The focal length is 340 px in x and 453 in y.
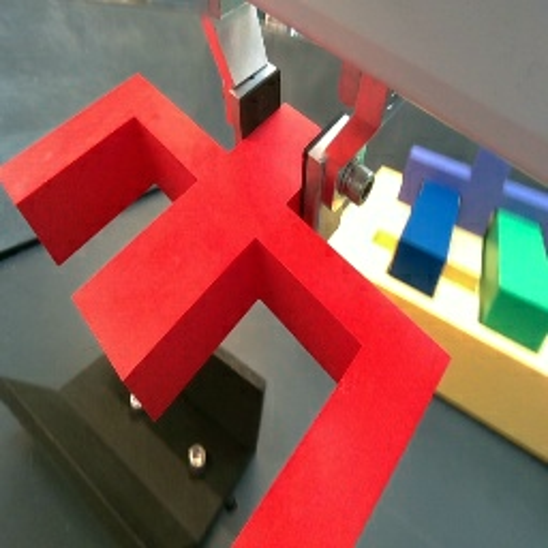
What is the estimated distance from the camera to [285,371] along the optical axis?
265 mm

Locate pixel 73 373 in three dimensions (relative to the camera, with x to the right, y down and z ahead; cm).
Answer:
(-13.7, 5.3, 23.4)

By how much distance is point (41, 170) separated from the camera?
0.426 feet

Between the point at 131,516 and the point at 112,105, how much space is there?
13.8cm

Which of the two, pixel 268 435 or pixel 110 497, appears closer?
pixel 110 497

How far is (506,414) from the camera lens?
0.796 ft

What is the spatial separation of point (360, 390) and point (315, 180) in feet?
0.177

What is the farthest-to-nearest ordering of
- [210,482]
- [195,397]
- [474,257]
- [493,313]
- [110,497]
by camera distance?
1. [474,257]
2. [493,313]
3. [195,397]
4. [210,482]
5. [110,497]

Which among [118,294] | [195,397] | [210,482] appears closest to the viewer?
[118,294]

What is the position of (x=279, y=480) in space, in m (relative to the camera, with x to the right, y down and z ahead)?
(0.003, 0.038, 0.081)

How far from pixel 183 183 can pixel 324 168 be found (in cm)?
6.1

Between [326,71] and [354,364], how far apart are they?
0.528 metres

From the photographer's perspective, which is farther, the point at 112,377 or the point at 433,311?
the point at 433,311

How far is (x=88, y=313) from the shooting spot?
0.101 meters

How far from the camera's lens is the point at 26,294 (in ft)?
0.909

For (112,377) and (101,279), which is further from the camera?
(112,377)

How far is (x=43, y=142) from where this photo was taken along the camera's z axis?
0.447ft

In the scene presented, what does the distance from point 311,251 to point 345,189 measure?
20mm

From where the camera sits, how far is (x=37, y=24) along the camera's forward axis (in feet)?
1.216

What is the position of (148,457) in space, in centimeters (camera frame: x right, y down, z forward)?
(-7.0, 8.1, 19.5)

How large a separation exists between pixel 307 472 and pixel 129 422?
16.3cm

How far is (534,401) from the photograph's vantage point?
230mm

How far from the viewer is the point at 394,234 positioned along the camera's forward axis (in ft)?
1.074
